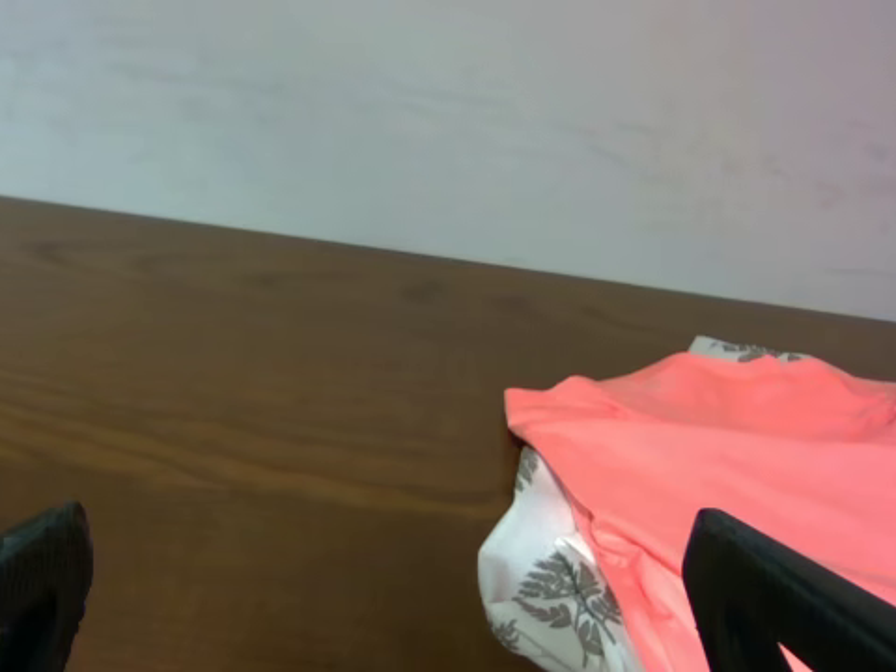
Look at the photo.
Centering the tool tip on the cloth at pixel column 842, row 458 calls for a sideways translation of 25.3 cm right.
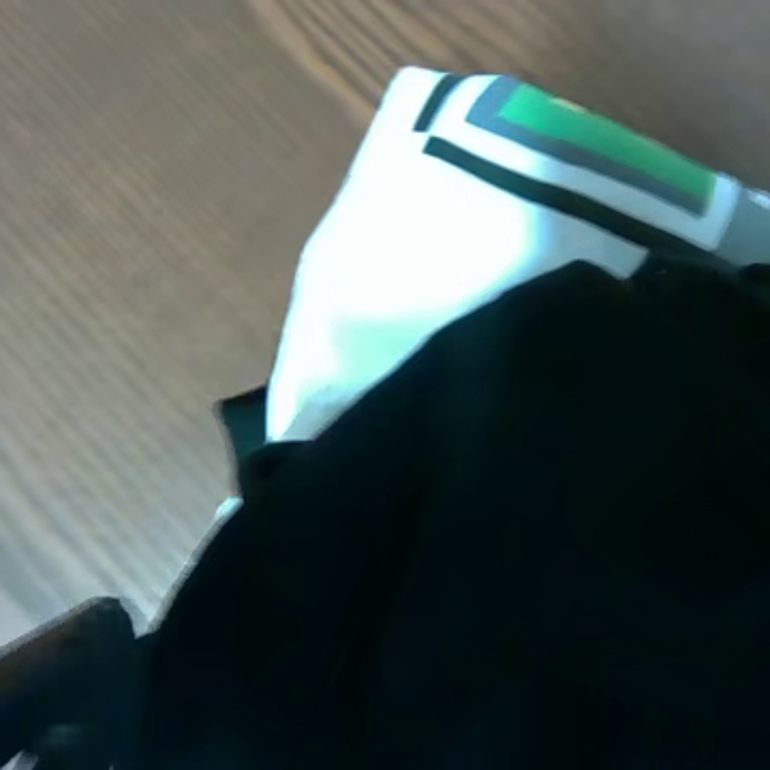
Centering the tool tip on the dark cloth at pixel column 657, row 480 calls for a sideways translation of 3.4 cm right.
